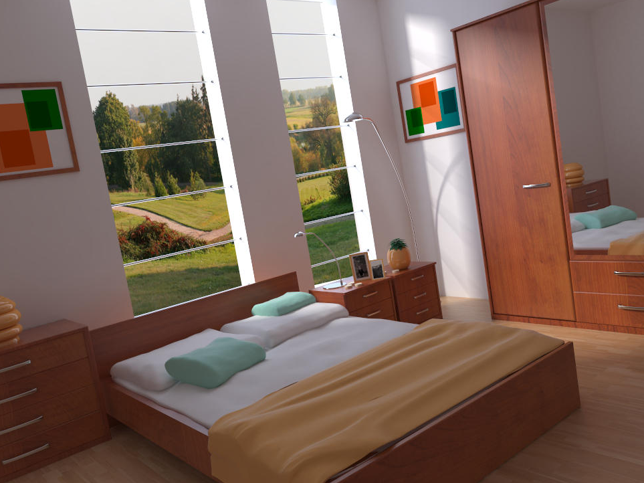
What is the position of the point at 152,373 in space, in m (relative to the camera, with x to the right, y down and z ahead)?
(-0.82, 0.64, 2.88)

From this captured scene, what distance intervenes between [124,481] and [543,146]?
2.93 metres

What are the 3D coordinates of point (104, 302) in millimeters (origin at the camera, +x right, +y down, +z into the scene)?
(-1294, 360, 3528)

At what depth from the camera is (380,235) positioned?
196 inches

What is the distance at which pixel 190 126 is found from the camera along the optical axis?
608 centimetres

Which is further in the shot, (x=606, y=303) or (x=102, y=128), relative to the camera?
(x=102, y=128)

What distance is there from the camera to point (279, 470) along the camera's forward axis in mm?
1900

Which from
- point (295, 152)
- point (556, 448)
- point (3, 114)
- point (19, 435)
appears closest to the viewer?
point (556, 448)

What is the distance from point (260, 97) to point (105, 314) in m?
1.84

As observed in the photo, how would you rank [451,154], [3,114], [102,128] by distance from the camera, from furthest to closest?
[102,128] → [451,154] → [3,114]

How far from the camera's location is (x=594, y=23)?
3.22 meters

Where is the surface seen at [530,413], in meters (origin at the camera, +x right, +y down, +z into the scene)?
(0.83, 0.69, 2.38)

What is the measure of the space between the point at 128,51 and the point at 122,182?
4.22 feet

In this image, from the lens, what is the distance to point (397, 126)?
5083 mm

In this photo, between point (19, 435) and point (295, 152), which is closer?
point (19, 435)

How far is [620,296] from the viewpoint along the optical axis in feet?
11.3

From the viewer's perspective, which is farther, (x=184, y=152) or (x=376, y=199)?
(x=184, y=152)

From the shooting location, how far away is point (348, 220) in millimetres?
6809

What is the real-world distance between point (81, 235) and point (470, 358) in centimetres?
230

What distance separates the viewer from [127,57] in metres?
5.74

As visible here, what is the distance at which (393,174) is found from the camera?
507 cm

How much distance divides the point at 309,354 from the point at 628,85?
2.20 m

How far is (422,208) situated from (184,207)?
2481mm
